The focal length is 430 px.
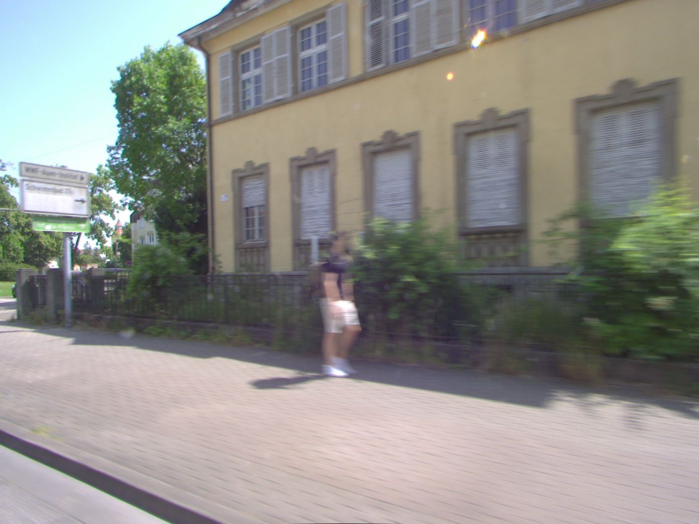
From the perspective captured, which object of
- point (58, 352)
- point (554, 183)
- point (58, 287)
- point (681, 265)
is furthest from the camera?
point (58, 287)

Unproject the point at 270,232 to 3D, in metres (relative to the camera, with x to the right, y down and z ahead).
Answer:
(-2.36, -0.85, 12.70)

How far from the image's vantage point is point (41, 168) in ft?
248

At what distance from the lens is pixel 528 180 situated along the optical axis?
29.0 ft

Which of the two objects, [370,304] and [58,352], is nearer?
[370,304]

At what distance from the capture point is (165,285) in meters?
9.78

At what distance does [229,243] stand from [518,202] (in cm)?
882

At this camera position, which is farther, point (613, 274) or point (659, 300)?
point (613, 274)

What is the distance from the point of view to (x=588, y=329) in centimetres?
553

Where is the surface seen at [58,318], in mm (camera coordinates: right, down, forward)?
(-7887, 1459, 11476)

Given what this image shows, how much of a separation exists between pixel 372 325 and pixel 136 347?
4503mm

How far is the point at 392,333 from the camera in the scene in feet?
22.8

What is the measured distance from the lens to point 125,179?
79.4 feet

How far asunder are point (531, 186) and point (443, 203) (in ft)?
6.14

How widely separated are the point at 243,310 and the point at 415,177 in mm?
4977

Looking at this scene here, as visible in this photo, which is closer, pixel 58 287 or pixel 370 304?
pixel 370 304

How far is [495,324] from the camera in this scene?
21.3 ft

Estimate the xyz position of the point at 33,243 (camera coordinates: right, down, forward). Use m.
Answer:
(-48.04, -2.79, 64.43)

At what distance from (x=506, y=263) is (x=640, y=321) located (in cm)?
424

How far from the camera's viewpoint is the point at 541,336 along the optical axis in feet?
18.6

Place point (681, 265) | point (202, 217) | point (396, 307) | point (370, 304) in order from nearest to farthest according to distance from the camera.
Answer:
1. point (681, 265)
2. point (396, 307)
3. point (370, 304)
4. point (202, 217)

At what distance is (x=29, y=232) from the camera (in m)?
66.3

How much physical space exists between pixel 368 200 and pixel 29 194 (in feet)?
26.0
